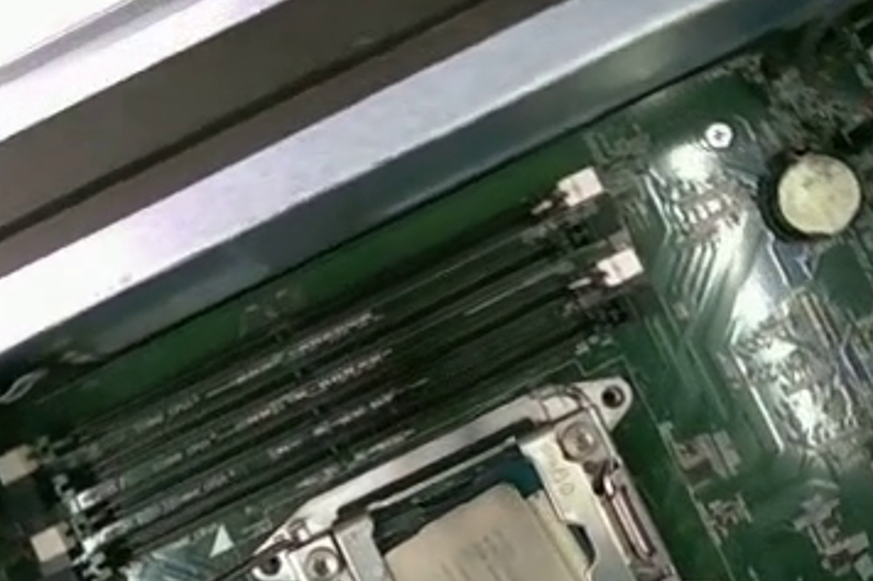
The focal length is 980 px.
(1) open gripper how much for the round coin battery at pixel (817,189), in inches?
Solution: About 0.9 inches across.
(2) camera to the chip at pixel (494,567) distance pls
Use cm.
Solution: Estimated at 23.1 centimeters.
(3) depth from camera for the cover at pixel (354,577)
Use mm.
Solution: Maybe 233 millimeters.
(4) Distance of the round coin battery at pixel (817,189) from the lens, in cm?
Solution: 23.5 centimeters from the camera.
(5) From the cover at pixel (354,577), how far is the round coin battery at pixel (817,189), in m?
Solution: Approximately 0.146 meters.
